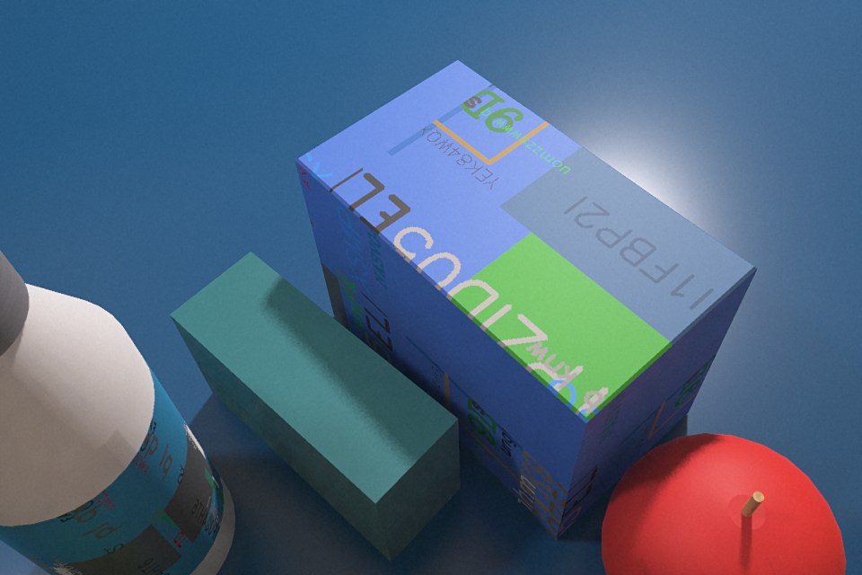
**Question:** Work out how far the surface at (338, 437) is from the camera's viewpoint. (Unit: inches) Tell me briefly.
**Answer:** Its depth is about 8.7 inches.

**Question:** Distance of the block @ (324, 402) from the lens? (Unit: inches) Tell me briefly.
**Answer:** Roughly 9.0 inches.

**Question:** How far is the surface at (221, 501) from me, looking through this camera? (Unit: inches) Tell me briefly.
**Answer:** Somewhere near 9.7 inches.

